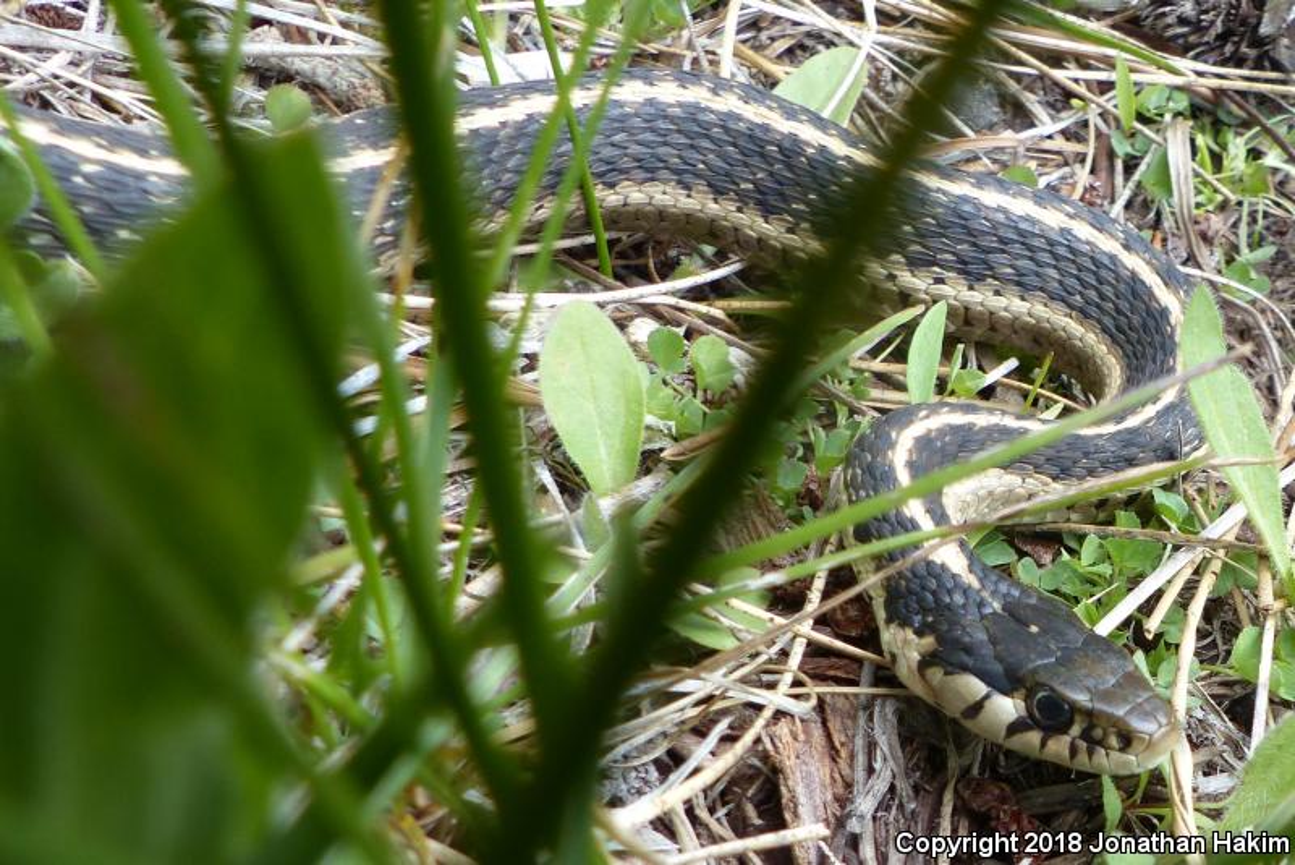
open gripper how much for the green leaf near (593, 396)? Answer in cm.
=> 0.9 centimetres
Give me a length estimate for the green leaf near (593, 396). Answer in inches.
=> 0.7 inches
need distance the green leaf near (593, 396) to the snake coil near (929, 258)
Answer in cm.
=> 6.8 centimetres
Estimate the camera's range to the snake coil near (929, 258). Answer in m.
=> 0.233 metres
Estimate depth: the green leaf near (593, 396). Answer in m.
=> 0.181 metres
